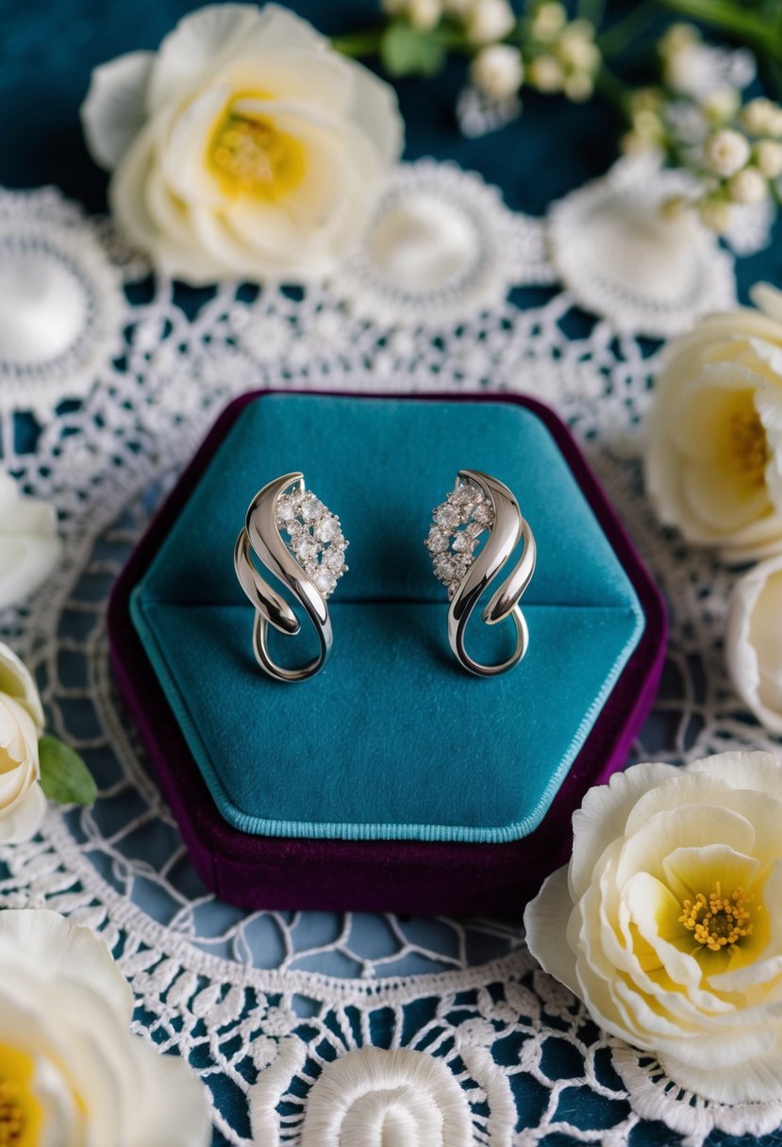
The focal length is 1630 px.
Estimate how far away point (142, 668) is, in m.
0.187
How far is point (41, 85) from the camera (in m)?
0.234
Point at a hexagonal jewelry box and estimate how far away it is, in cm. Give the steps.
Location: (389, 677)
Endpoints: (210, 888), (568, 434)
Apparent span = √((568 - 210)² + (888 - 434)²) = 578 px
Actual span ≈ 6.5 cm
Depth = focal length · actual span / apparent span = 1630 · 6.5 / 578 = 18.3 cm
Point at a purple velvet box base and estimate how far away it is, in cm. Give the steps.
Location: (378, 860)
Endpoints: (163, 787), (636, 732)
Apparent span = √((636 - 163)² + (787 - 732)²) = 476 px
Actual span ≈ 5.3 cm
Depth = focal length · actual span / apparent span = 1630 · 5.3 / 476 = 18.1 cm
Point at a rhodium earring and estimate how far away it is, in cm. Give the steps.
Location: (293, 564)
Endpoints: (289, 475), (291, 679)
Apparent span = √((291 - 289)² + (679 - 475)²) = 204 px
Actual span ≈ 2.2 cm
Depth = focal length · actual span / apparent span = 1630 · 2.2 / 204 = 17.6 cm
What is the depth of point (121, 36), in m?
0.239
